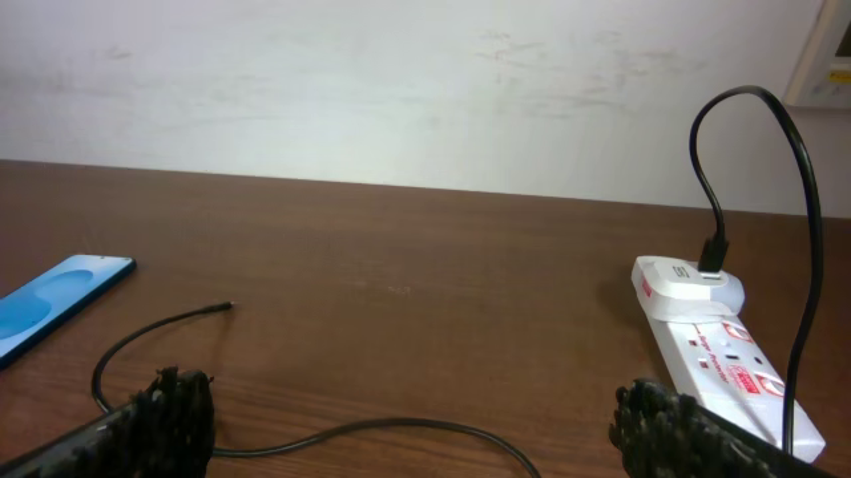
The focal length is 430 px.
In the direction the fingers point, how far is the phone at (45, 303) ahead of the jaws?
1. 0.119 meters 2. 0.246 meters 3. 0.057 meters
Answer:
2
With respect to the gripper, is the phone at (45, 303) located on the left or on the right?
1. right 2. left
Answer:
2
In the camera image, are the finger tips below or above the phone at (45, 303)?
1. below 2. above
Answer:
1
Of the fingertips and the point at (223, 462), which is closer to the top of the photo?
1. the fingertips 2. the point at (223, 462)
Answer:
1
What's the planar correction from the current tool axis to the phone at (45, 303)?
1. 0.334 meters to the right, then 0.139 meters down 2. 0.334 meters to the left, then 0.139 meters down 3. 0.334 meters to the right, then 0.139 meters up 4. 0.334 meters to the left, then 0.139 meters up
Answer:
2
